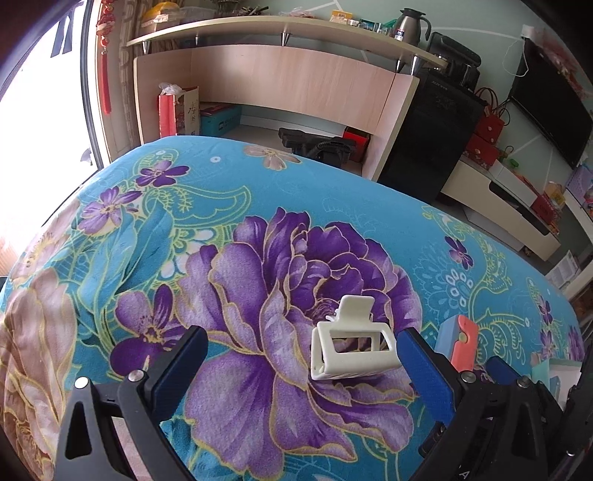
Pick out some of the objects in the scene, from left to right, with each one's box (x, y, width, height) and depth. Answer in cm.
1. teal box: [200, 105, 42, 32], 110.8 cm
2. black appliance: [278, 128, 78, 40], 87.2 cm
3. white plastic hair clip: [311, 295, 90, 85], 13.8 cm
4. black appliance: [378, 69, 108, 135], 73.4 cm
5. red and blue box: [434, 314, 45, 58], 13.8 cm

